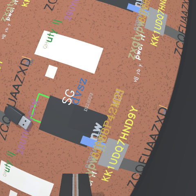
**The plug near x=17, y=116 and the point at x=189, y=103: distance?**
The distance separating the plug near x=17, y=116 and the point at x=189, y=103 is roughly 363 millimetres.

**Estimate how far from the lens the plug near x=17, y=116 is.**
Along the camera's viewing axis, the plug near x=17, y=116 is 174 millimetres out.

**Compute the depth of the point at x=190, y=183 in camera coordinates.**
Relative to the camera, the point at x=190, y=183 sits at a depth of 248 millimetres.

**Please determine how far apart the point at x=19, y=75 and the point at x=139, y=32 are.**
The estimated distance from the point at x=139, y=32 to the point at x=19, y=75 is 157 millimetres.

**Work out how far the point at x=110, y=164 is from the point at x=81, y=124.**
The segment joining the point at x=110, y=164 and the point at x=81, y=124 has a length of 60 millimetres.

**Find which of the point at x=139, y=32 and the point at x=189, y=103 lies farther from the camera.**
Between the point at x=139, y=32 and the point at x=189, y=103, the one lying at greater depth is the point at x=189, y=103.

